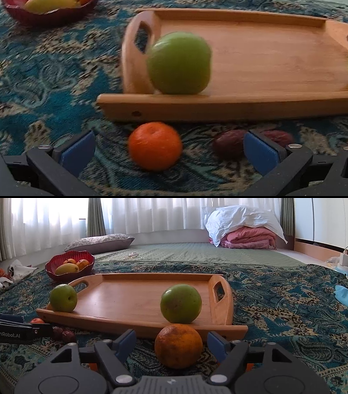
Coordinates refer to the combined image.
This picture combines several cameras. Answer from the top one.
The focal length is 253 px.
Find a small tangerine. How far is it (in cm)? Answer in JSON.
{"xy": [155, 145], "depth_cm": 15.6}
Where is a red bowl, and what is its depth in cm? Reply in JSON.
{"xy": [51, 12], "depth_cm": 39.3}
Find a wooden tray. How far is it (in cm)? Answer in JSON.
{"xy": [267, 57], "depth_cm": 30.0}
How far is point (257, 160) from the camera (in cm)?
11.5
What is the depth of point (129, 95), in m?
0.20
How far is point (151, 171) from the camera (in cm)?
16.2
